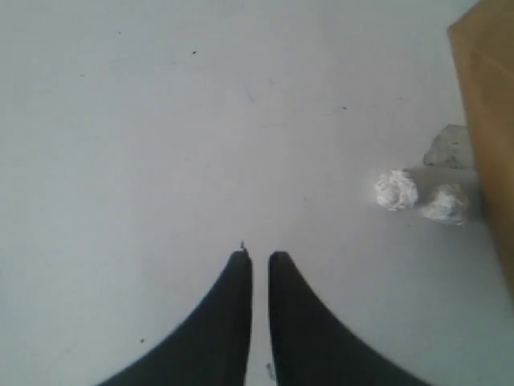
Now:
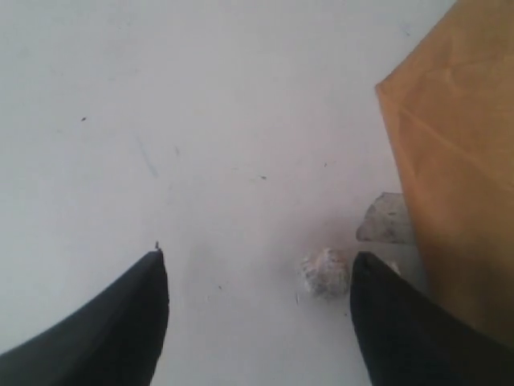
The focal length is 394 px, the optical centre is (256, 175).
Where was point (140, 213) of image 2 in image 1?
[240, 135]
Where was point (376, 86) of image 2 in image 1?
[448, 28]
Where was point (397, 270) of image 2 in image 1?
[459, 191]
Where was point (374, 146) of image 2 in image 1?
[443, 83]
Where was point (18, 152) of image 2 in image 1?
[141, 80]
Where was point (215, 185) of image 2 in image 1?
[302, 114]
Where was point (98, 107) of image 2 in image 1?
[204, 43]
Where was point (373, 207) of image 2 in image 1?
[438, 136]
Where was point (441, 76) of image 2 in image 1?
[511, 19]
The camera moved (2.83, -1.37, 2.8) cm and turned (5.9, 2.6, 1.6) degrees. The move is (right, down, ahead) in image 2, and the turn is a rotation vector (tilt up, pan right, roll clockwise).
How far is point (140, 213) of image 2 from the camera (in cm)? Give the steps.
Same point in image 1: (240, 135)
Lens distortion: small
Without the rotation = (240, 135) rotated by (-5.9, -2.6, -1.6) degrees = (222, 176)
Parallax in x = 222 - 140 = 82 px
Pixels from centre = 222 - 256 = -34 px
Depth = (focal length * move right - pixels from centre * move ahead) / parallax = (394 * 2.83 - (-34) * 2.8) / 82 = (1115.02 - (-95.2)) / 82 = 1210.22 / 82 = 14.8 cm
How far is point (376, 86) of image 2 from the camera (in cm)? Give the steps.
Same point in image 1: (448, 28)
Lens distortion: small
Without the rotation = (448, 28) rotated by (-5.9, -2.6, -1.6) degrees = (417, 70)
Parallax in x = 417 - 376 = 41 px
Pixels from centre = 417 - 256 = 161 px
Depth = (focal length * move right - pixels from centre * move ahead) / parallax = (394 * 2.83 - 161 * 2.8) / 41 = (1115.02 - 450.8) / 41 = 664.22 / 41 = 16.2 cm
